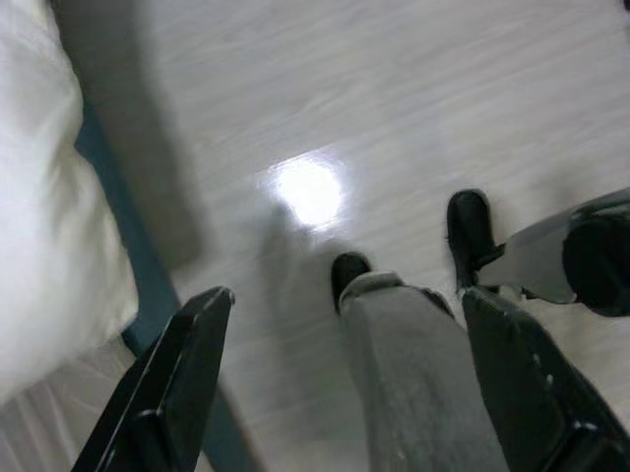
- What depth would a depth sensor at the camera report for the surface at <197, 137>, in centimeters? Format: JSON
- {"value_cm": 64.1}
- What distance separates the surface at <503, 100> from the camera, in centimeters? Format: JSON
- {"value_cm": 64.5}
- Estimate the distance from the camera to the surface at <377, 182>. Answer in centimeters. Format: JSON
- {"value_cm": 65.7}
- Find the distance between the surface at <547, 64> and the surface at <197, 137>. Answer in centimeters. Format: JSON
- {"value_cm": 57.6}
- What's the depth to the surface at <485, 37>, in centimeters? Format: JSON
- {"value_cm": 63.0}
